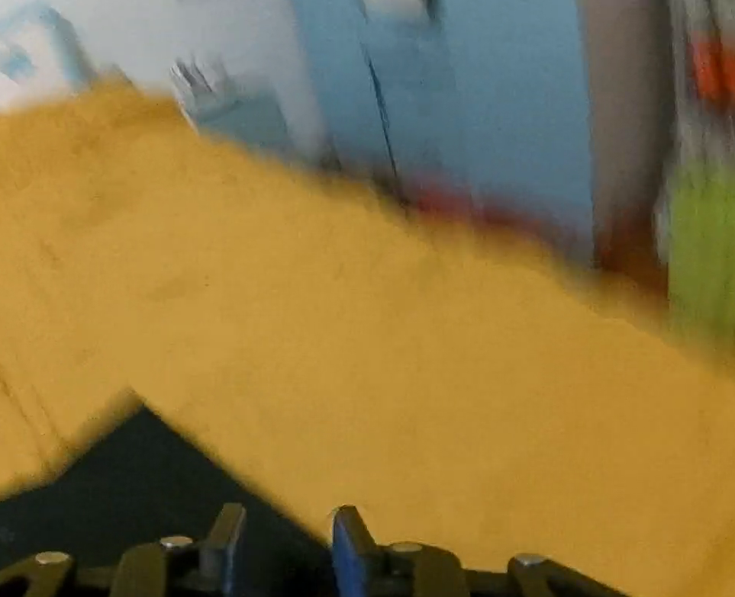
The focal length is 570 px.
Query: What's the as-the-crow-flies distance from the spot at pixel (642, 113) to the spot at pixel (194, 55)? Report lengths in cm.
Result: 143.6 cm.
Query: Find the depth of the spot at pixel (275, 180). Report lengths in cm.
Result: 64.3 cm.
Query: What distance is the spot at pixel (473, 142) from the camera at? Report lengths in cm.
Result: 156.9 cm.
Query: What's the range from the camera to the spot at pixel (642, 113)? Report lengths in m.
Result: 1.294 m.
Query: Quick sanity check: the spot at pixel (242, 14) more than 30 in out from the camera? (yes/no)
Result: Yes.
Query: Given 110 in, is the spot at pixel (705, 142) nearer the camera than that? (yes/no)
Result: Yes.
